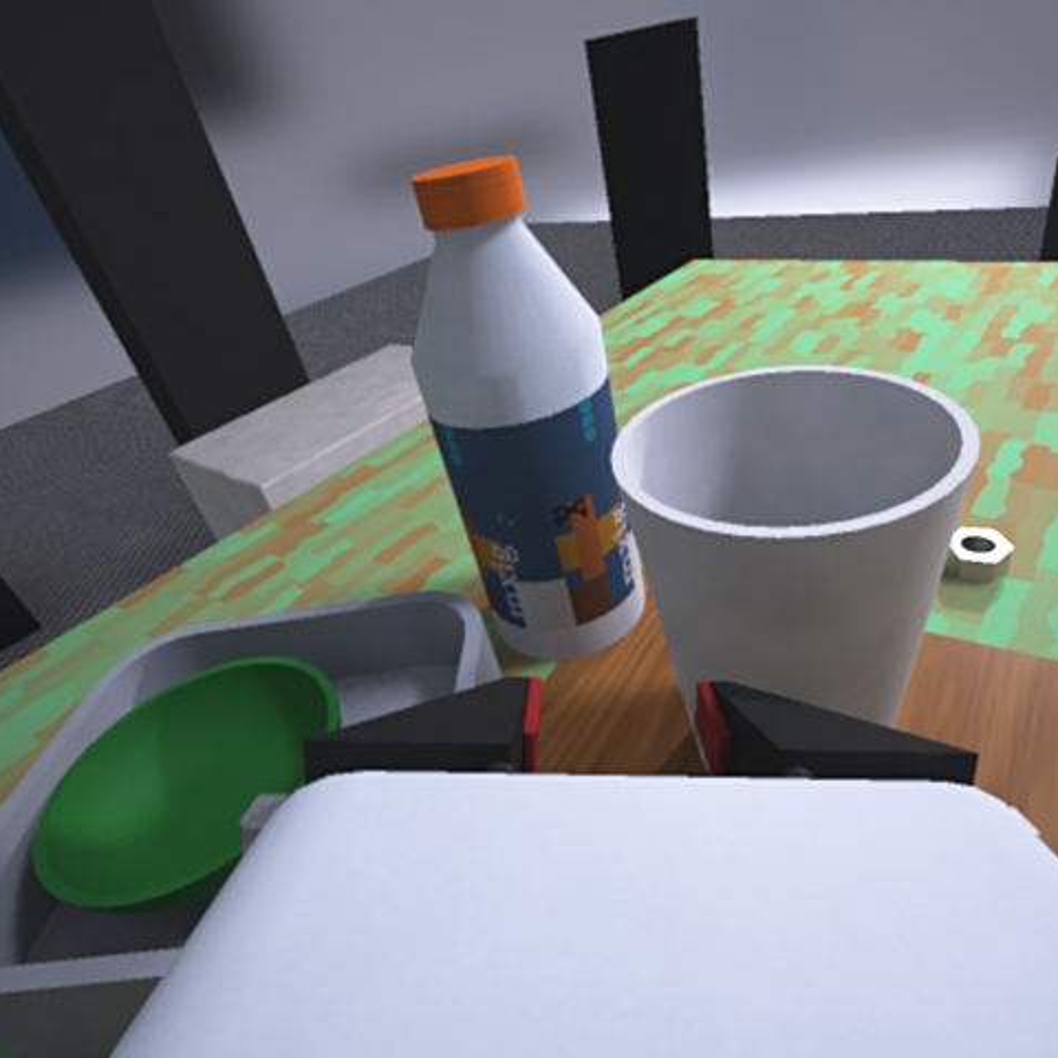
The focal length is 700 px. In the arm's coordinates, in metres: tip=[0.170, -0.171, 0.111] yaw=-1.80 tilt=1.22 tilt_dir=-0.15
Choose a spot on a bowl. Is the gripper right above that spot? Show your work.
Bowl: at (179, 785)
Where the gripper would land if lowered vertically: (667, 925)
Error right in the image ≈ -0.157 m
Error up in the image ≈ 0.055 m
Image right, in the arm's axes = (cos(yaw), sin(yaw)) = (cos(-1.80), sin(-1.80)) = (-0.227, -0.974)
Image up, in the arm's axes = (-sin(yaw), cos(yaw)) = (0.974, -0.227)
Move = error right × image right + error up × image up = -0.157 × (-0.227, -0.974) + 0.055 × (0.974, -0.227) = (0.089, 0.140) m
Goal = tip + move = (0.170, -0.171) + (0.089, 0.140) = (0.259, -0.031) m
Length of the move = √(0.089² + 0.140²) = 0.166 m
Lined up (within 0.02 m)? 0.166 ≥ 0.02, so no
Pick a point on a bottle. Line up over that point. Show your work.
Bottle: at (523, 419)
Where the gripper would land if lowered vertically: (667, 925)
Error right in the image ≈ -0.023 m
Error up in the image ≈ 0.099 m
Image right, in the arm's axes = (cos(yaw), sin(yaw)) = (cos(-1.80), sin(-1.80)) = (-0.227, -0.974)
Image up, in the arm's axes = (-sin(yaw), cos(yaw)) = (0.974, -0.227)
Move = error right × image right + error up × image up = -0.023 × (-0.227, -0.974) + 0.099 × (0.974, -0.227) = (0.102, 0.000) m
Goal = tip + move = (0.170, -0.171) + (0.102, 0.000) = (0.272, -0.171) m
Length of the move = √(0.102² + 0.000²) = 0.102 m
Already lined up (within 0.02 m)? 0.102 ≥ 0.02, so no
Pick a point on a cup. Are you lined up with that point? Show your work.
Cup: at (796, 583)
Where the gripper would land if lowered vertically: (667, 925)
Error right in the image ≈ 0.037 m
Error up in the image ≈ 0.015 m
Image right, in the arm's axes = (cos(yaw), sin(yaw)) = (cos(-1.80), sin(-1.80)) = (-0.227, -0.974)
Image up, in the arm's axes = (-sin(yaw), cos(yaw)) = (0.974, -0.227)
Move = error right × image right + error up × image up = 0.037 × (-0.227, -0.974) + 0.015 × (0.974, -0.227) = (0.006, -0.039) m
Goal = tip + move = (0.170, -0.171) + (0.006, -0.039) = (0.176, -0.210) m
Length of the move = √(0.006² + (-0.039)²) = 0.039 m
Lined up (within 0.02 m)? 0.039 ≥ 0.02, so no
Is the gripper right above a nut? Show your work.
Nut: at (973, 563)
Where the gripper would land if lowered vertically: (667, 925)
Error right in the image ≈ 0.124 m
Error up in the image ≈ 0.113 m
Image right, in the arm's axes = (cos(yaw), sin(yaw)) = (cos(-1.80), sin(-1.80)) = (-0.227, -0.974)
Image up, in the arm's axes = (-sin(yaw), cos(yaw)) = (0.974, -0.227)
Move = error right × image right + error up × image up = 0.124 × (-0.227, -0.974) + 0.113 × (0.974, -0.227) = (0.082, -0.146) m
Goal = tip + move = (0.170, -0.171) + (0.082, -0.146) = (0.252, -0.317) m
Length of the move = √(0.082² + (-0.146)²) = 0.167 m
Lined up (within 0.02 m)? 0.167 ≥ 0.02, so no
